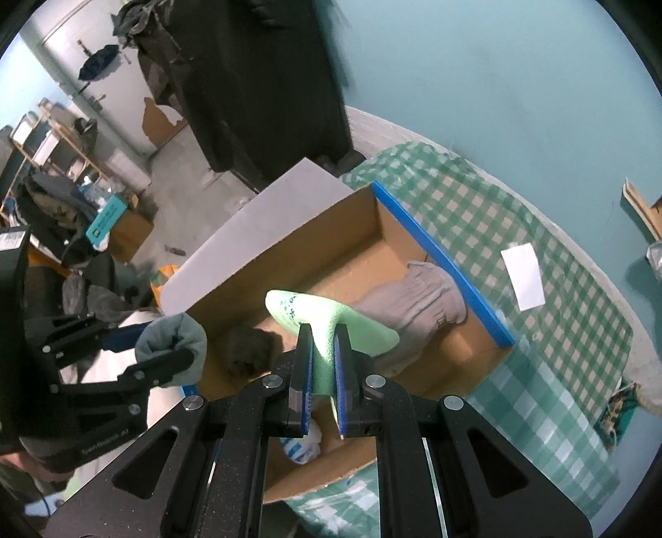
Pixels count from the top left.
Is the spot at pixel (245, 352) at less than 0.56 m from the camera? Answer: Yep
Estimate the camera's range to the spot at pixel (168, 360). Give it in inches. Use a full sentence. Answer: The distance from the camera to the spot at pixel (168, 360) is 5.6 in.
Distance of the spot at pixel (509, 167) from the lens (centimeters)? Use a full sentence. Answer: From the viewpoint of this photo, the spot at pixel (509, 167) is 56.7 cm away.
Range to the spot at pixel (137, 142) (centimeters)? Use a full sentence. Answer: The spot at pixel (137, 142) is at a depth of 186.1 cm.
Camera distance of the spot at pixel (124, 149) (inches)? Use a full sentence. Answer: From where the picture was taken, the spot at pixel (124, 149) is about 61.6 in away.
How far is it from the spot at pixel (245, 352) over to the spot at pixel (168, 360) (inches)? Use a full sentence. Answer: The distance from the spot at pixel (245, 352) to the spot at pixel (168, 360) is 6.3 in.
